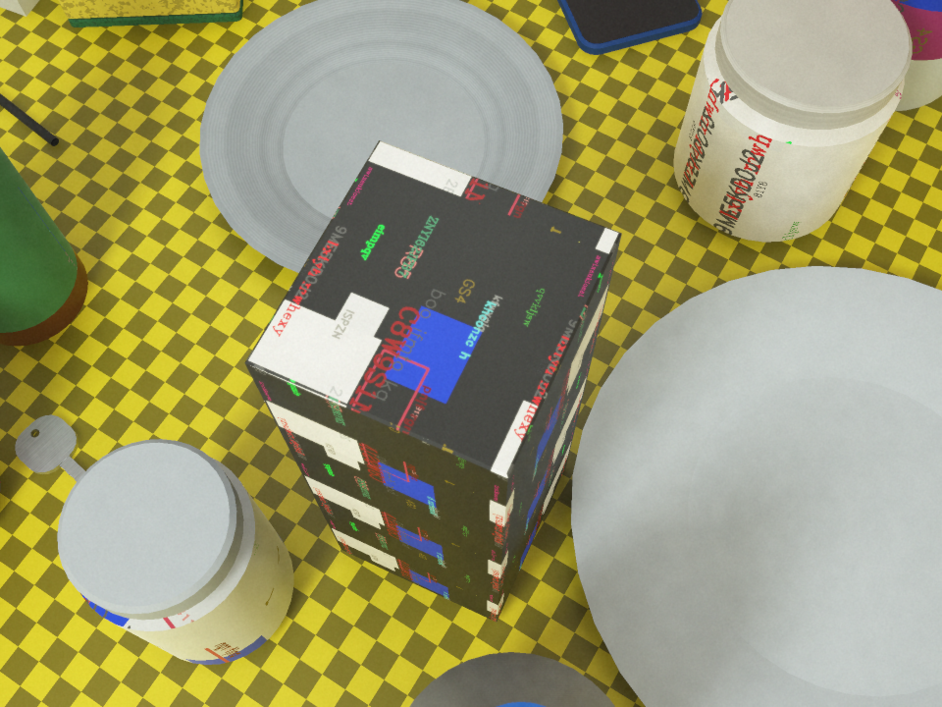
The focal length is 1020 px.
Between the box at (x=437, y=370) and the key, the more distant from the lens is the key.
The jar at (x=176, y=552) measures 6 centimetres across.
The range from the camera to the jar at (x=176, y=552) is 34 centimetres.
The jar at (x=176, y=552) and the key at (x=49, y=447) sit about 16 centimetres from each other.
